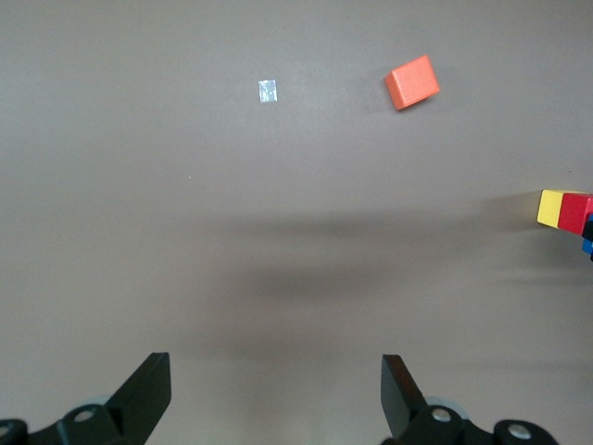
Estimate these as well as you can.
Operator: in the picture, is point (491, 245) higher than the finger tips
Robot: yes
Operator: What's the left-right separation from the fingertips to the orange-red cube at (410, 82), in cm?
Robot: right by 15.3 centimetres
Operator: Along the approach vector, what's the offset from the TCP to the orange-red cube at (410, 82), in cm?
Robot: approximately 31.4 centimetres
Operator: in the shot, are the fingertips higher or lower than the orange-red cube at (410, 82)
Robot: lower
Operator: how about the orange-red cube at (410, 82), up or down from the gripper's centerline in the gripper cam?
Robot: up
